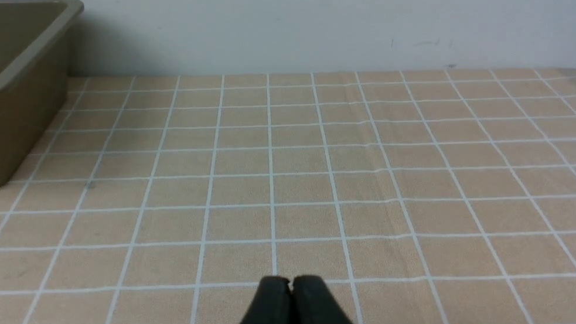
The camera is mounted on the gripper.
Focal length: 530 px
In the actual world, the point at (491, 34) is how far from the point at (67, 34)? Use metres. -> 0.43
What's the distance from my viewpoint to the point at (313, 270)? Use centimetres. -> 33
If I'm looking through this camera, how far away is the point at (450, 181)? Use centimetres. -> 42
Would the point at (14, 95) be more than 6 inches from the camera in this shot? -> yes
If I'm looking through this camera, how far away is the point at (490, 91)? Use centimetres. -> 54
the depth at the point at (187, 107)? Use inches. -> 21
